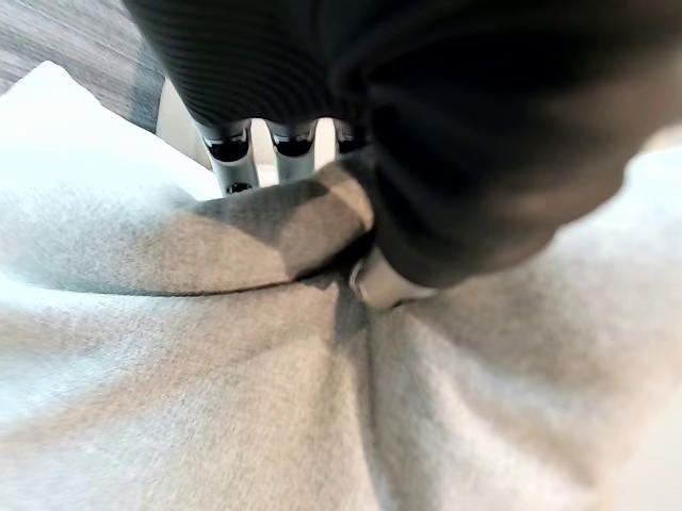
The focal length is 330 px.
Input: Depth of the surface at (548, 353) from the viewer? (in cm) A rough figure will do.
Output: Around 11 cm.
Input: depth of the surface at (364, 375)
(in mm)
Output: 116 mm from the camera.
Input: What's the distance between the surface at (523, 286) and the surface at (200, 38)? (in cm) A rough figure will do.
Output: About 11 cm, straight-line.
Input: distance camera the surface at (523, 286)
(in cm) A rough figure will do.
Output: Around 11 cm.
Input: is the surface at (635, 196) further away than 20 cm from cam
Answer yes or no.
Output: No
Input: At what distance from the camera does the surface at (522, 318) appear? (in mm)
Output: That's 107 mm.
